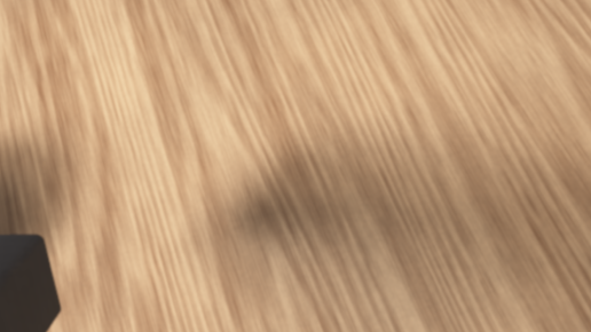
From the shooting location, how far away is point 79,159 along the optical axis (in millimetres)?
137

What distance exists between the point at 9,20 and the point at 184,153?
71mm

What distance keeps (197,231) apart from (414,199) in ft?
0.156

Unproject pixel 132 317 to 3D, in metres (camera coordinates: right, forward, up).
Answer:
(-0.035, 0.121, -0.032)

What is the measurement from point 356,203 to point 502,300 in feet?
0.112

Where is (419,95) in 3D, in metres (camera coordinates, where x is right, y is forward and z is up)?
(0.027, 0.121, 0.015)

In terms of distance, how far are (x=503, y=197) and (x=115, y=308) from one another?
8.5 cm

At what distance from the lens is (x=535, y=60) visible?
11.7cm

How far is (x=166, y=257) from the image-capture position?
0.123 m

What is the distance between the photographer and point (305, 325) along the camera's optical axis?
11.1cm

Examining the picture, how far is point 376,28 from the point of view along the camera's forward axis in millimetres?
129

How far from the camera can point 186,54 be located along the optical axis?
14.0cm

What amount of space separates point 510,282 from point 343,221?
0.035 m

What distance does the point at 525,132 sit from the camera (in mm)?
112

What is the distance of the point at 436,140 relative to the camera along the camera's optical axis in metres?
0.117

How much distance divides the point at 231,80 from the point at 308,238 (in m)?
0.043

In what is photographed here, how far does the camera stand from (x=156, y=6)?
14.7cm

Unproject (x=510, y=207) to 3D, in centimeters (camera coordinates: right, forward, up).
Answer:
(4.2, 10.8, -0.8)
